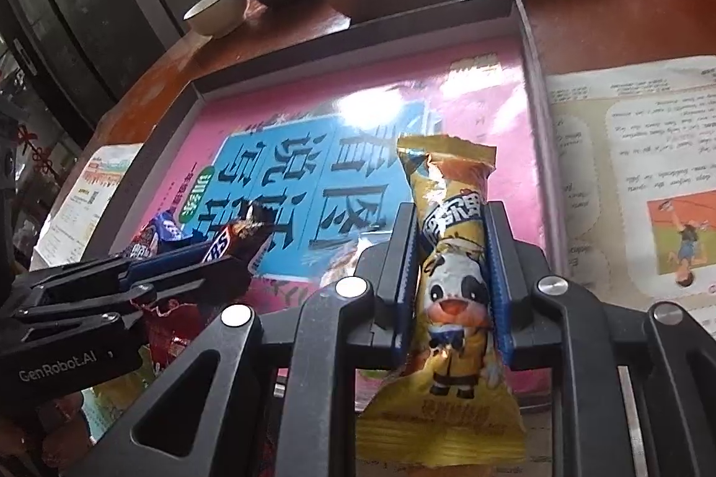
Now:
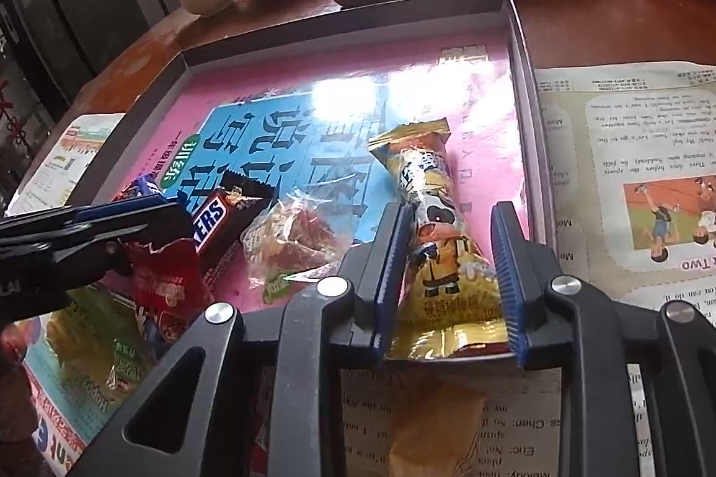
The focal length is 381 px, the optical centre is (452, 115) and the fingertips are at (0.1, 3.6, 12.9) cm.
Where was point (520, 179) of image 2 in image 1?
[537, 204]
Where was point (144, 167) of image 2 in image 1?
[163, 202]
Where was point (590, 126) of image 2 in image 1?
[611, 137]
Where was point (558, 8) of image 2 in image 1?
[571, 4]
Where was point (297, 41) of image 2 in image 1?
[304, 62]
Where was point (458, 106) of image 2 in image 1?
[471, 124]
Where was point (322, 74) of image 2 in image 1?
[332, 96]
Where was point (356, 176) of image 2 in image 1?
[368, 208]
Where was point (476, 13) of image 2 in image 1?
[485, 20]
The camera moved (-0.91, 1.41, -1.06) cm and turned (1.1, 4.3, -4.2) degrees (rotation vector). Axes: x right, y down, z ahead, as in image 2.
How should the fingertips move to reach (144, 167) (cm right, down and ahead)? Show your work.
In image 1: (163, 202)
Lens distortion: too large to triangulate
Estimated depth ≈ 21.4 cm
Right of the camera ≈ -23.0 cm
Down from the camera ≈ 3.9 cm
Offset = (right, down, depth) − fingertips = (-23.0, 3.9, 21.4) − (0.1, 3.6, 12.9) = (-23.1, 0.3, 8.5) cm
Between the fingers? no
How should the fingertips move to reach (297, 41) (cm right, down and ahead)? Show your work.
In image 1: (304, 62)
Lens distortion: too large to triangulate
Estimated depth ≈ 28.0 cm
Right of the camera ≈ -12.3 cm
Down from the camera ≈ -5.9 cm
Offset = (right, down, depth) − fingertips = (-12.3, -5.9, 28.0) − (0.1, 3.6, 12.9) = (-12.4, -9.5, 15.1) cm
Between the fingers? no
